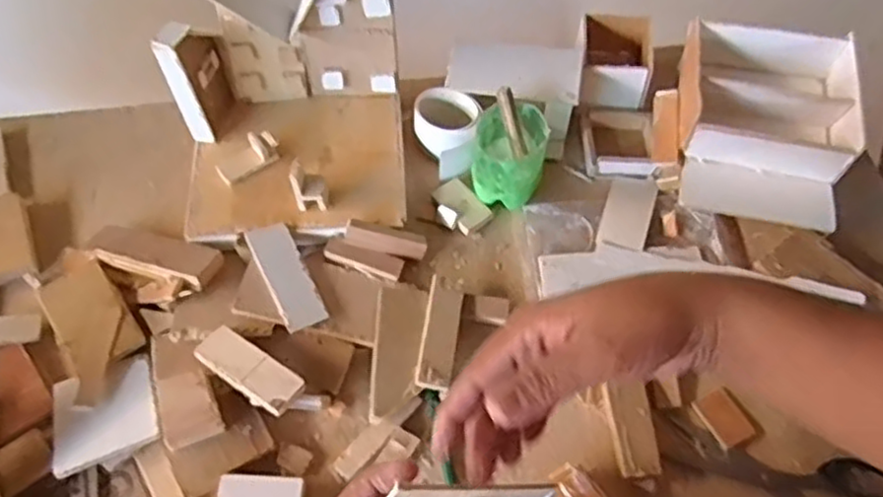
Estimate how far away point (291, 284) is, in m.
0.53
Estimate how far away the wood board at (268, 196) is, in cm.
60.3
